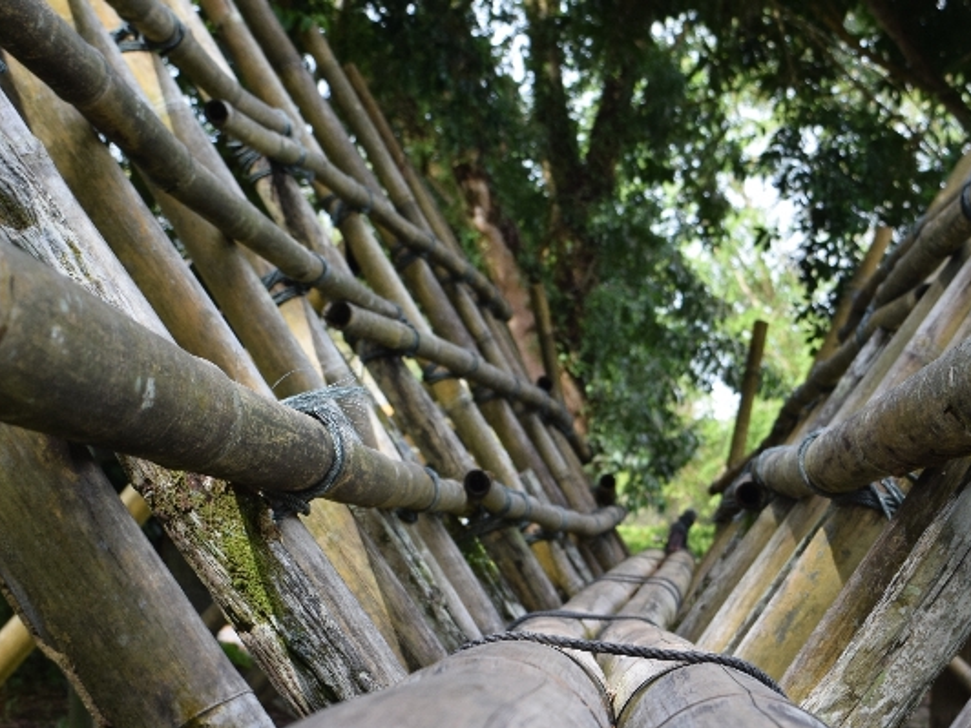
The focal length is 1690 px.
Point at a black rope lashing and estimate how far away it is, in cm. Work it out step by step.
Pixel: (637, 650)
Edge pixels: (455, 650), (787, 694)
Size in the image = sqrt((787 - 455)^2 + (694 - 650)^2) = 335 px
Actual size: about 22.0 cm
Distance = focal length * actual size / size in the image = 1690 * 22.0 / 335 = 111.0 cm
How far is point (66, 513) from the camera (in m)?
1.06
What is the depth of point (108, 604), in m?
1.07
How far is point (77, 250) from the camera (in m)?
1.15
